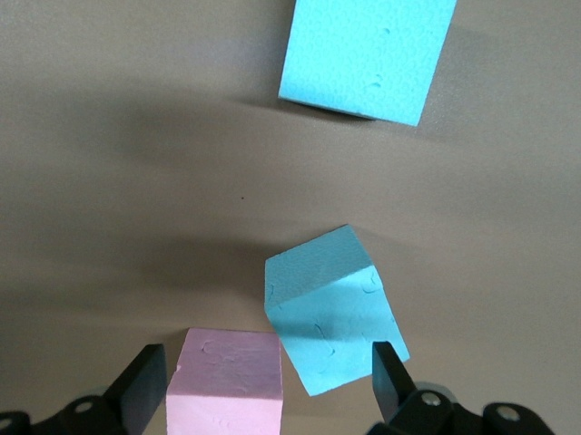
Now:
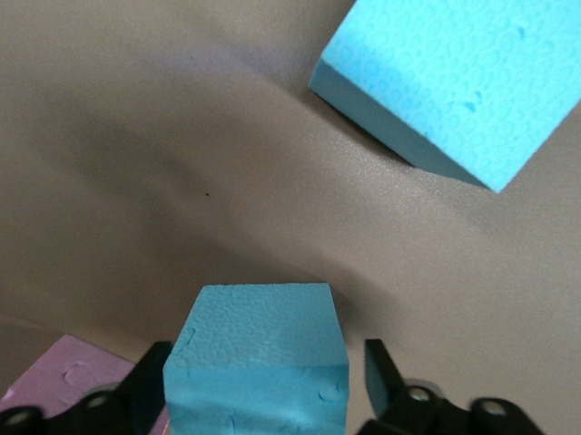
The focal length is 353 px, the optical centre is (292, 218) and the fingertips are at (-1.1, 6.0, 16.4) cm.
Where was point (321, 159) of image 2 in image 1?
[308, 142]
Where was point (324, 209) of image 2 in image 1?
[325, 175]
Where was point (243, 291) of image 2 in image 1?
[293, 252]
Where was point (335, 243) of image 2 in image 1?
[342, 194]
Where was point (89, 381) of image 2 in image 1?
[219, 348]
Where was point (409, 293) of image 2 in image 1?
[409, 207]
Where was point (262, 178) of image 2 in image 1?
[275, 172]
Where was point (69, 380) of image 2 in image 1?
[207, 351]
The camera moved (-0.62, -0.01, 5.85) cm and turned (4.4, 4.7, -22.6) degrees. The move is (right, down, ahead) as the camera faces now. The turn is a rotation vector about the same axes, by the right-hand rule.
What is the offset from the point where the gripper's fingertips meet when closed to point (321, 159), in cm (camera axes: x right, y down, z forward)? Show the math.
In image 1: (308, 142)
Lens distortion: small
Without the rotation = (308, 142) rotated by (-4.4, -4.7, 22.6) degrees = (302, 176)
Parallax in x = 302 − 321 = -19 px
Pixels from centre = 302 − 292 = 10 px
Depth = (focal length × move right − pixels from centre × move ahead) / parallax = (353 × (-0.62) − 10 × 5.85) / (-19) = (-218.86 − 58.5) / (-19) = -277.36 / (-19) = 14.6 cm
Right of the camera = (x − centre x) × depth / focal length = (321 − 292) × 14.6 / 353 = 1.2 cm
Down from the camera = (y − centre y) × depth / focal length = (159 − 218) × 14.6 / 353 = -2.4 cm
Offset = (right, down, depth) − fingertips = (1.2, -2.4, 14.6) − (-1.1, 6.0, 16.4) = (2.3, -8.4, -1.8) cm
Would the fingertips close on that exact spot? no
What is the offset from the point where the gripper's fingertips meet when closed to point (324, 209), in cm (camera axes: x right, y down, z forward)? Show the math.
In image 1: (325, 175)
Lens distortion: small
Without the rotation = (325, 175) rotated by (-4.4, -4.7, 22.6) degrees = (305, 212)
Parallax in x = 305 − 324 = -19 px
Pixels from centre = 305 − 292 = 13 px
Depth = (focal length × move right − pixels from centre × move ahead) / parallax = (353 × (-0.62) − 13 × 5.85) / (-19) = (-218.86 − 76.05) / (-19) = -294.91 / (-19) = 15.5 cm
Right of the camera = (x − centre x) × depth / focal length = (324 − 292) × 15.5 / 353 = 1.4 cm
Down from the camera = (y − centre y) × depth / focal length = (209 − 218) × 15.5 / 353 = -0.4 cm
Offset = (right, down, depth) − fingertips = (1.4, -0.4, 15.5) − (-1.1, 6.0, 16.4) = (2.5, -6.4, -0.9) cm
Would the fingertips close on that exact spot? no
